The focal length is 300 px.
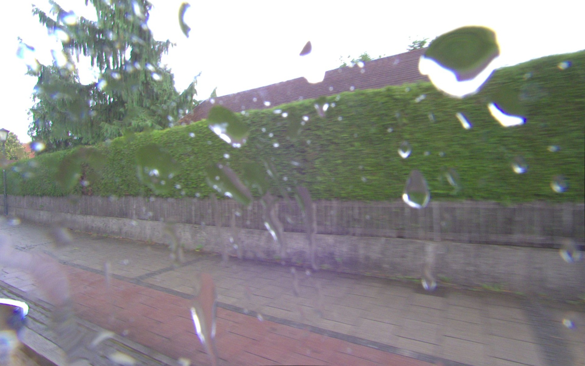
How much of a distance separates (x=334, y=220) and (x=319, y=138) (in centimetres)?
128

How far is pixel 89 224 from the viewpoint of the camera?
8979mm

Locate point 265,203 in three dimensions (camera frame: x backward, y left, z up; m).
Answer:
(-5.39, 0.49, -0.25)

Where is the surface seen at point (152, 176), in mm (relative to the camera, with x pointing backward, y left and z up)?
(-7014, 3293, 265)

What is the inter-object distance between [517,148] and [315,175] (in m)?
2.62

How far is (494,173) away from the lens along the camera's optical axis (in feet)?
11.9

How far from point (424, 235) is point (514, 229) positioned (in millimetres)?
998

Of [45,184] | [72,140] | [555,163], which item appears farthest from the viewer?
[72,140]

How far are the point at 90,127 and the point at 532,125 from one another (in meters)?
12.8

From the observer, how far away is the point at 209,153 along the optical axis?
5932 millimetres

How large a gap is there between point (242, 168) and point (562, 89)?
4.54 m

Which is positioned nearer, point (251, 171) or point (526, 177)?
point (526, 177)

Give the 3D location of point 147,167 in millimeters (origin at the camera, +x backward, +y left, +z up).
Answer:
(-7095, 3438, 480)

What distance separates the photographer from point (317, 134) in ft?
15.6

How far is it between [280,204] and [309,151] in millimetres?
1056

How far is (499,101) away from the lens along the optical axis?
360cm

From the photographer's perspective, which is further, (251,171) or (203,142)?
(203,142)

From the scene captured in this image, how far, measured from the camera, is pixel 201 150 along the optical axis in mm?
6092

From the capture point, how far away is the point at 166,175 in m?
6.76

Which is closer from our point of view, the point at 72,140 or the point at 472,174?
the point at 472,174

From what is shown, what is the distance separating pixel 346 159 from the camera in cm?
454

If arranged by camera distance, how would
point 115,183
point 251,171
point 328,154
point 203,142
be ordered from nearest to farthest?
point 328,154
point 251,171
point 203,142
point 115,183

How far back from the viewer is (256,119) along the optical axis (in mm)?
5469
